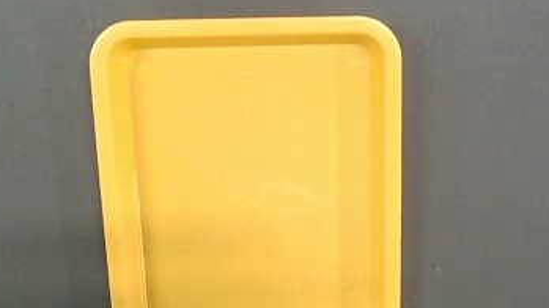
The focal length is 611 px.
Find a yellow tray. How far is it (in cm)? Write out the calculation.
Position in the image: (249, 197)
Endpoints: (101, 202), (401, 198)
Size in the image = √((401 - 101)² + (202 - 198)²) = 300 px
Actual size ≈ 26.7 cm
Depth = focal length · actual size / size in the image = 611 · 26.7 / 300 = 54.4 cm
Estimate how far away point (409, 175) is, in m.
0.57
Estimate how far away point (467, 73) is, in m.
0.55
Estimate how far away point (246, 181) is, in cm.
56.5
